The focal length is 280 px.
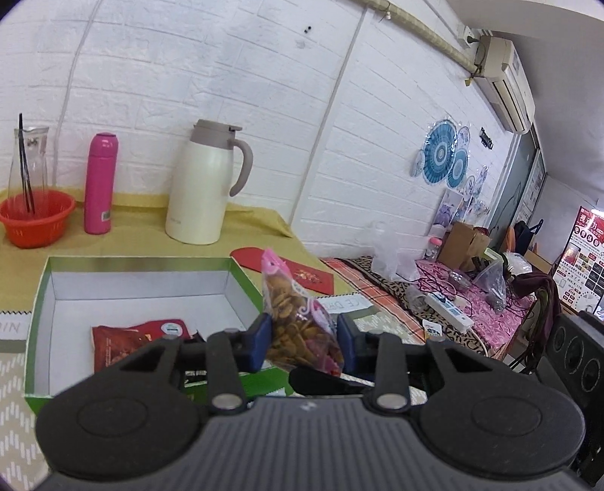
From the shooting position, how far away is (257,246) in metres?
0.659

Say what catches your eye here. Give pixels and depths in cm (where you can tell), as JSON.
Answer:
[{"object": "orange basket", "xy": [36, 217]}, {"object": "red packet", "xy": [128, 335], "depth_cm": 24.0}, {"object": "cream jug", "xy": [204, 185], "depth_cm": 52.5}, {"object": "pink bottle", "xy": [100, 181], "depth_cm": 41.4}, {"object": "open green box", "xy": [38, 302]}]

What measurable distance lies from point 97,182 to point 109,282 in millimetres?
244

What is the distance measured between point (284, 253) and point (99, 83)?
1.950ft

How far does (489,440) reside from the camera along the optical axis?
0.040 metres

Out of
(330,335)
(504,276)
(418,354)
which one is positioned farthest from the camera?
(504,276)

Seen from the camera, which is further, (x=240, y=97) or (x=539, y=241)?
(x=539, y=241)

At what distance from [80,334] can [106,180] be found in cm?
32.1

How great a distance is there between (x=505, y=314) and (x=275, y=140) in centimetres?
123.8

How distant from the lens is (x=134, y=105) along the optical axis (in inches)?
17.66

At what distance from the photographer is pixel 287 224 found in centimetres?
83.4

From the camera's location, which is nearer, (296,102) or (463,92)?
(296,102)

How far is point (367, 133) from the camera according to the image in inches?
33.61

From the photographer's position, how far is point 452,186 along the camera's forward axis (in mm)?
1340

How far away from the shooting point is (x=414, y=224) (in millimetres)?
1276

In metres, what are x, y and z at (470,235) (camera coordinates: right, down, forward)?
(0.860, -0.082, 1.353)

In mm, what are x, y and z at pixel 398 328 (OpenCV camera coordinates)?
(169, 149, 511)

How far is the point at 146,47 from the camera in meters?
0.393
